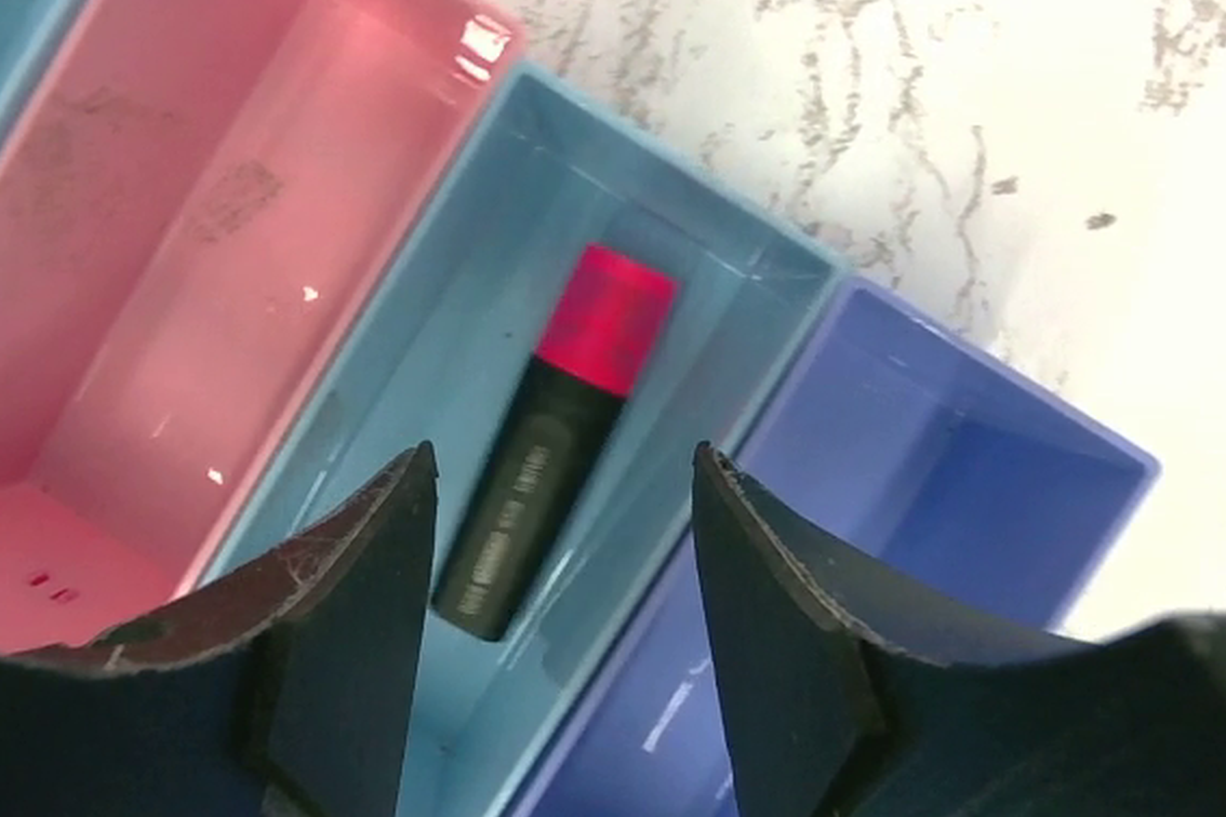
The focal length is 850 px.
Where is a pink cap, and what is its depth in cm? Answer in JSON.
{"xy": [617, 301], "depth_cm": 21.1}
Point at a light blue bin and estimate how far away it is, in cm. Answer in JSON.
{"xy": [550, 178], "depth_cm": 22.3}
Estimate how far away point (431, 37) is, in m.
0.20
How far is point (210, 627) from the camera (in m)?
0.07
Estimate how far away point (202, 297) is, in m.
0.23
